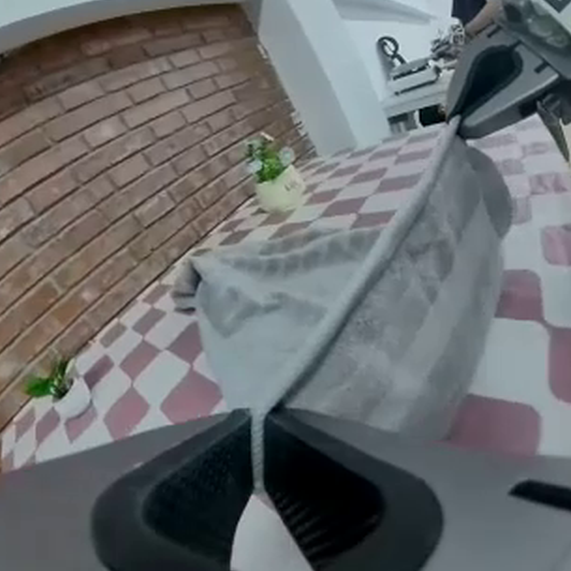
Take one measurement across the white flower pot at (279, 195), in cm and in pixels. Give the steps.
Actual span ≈ 11.6 cm
Edges: (261, 203), (303, 181)
Span in the image = √((303 − 261)² + (203 − 181)²) = 47 px
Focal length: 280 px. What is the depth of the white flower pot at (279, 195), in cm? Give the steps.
Depth = focal length × actual span / span in the image = 280 × 11.6 / 47 = 69.1 cm
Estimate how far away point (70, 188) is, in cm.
58.3
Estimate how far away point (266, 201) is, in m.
0.685
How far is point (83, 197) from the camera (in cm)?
60.4
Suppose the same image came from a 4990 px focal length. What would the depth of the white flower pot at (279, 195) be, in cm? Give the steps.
Depth = focal length × actual span / span in the image = 4990 × 11.6 / 47 = 1231.6 cm
